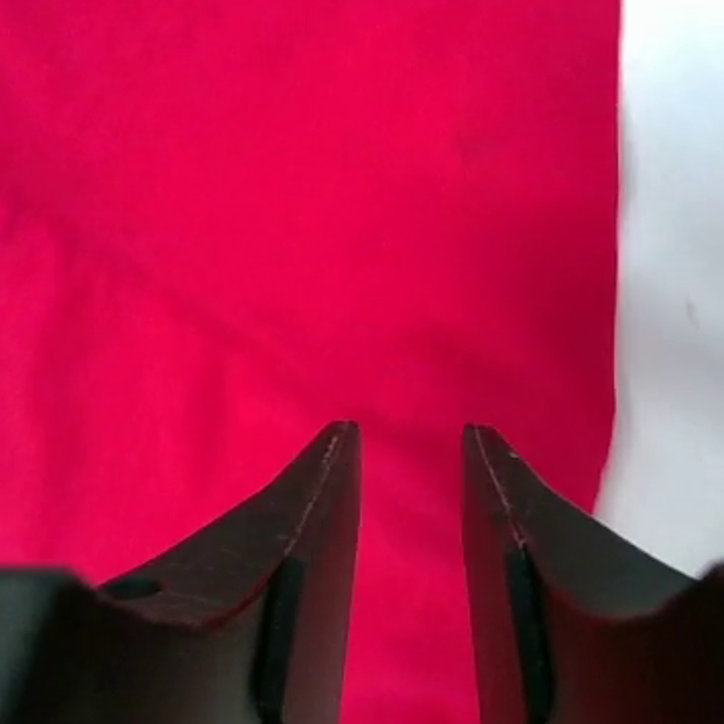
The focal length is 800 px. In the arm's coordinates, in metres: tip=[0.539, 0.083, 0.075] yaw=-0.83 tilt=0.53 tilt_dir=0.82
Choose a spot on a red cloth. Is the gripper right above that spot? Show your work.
Red cloth: pixel (232, 153)
Going straight down, the gripper lands at: (424, 323)
Gap right in the image ≈ -0.048 m
Gap up in the image ≈ 0.045 m
Image right, in the arm's axes = (cos(yaw), sin(yaw)) = (cos(-0.83), sin(-0.83)) = (0.675, -0.738)
Image up, in the arm's axes = (-sin(yaw), cos(yaw)) = (0.738, 0.675)
Move = gap right × image right + gap up × image up = -0.048 × (0.675, -0.738) + 0.045 × (0.738, 0.675) = (0.001, 0.066) m
Target = tip + move = (0.539, 0.083) + (0.001, 0.066) = (0.540, 0.149) m
Length of the move = √(0.001² + 0.066²) = 0.066 m
Lined up (within 0.02 m)? 0.066 ≥ 0.02, so no
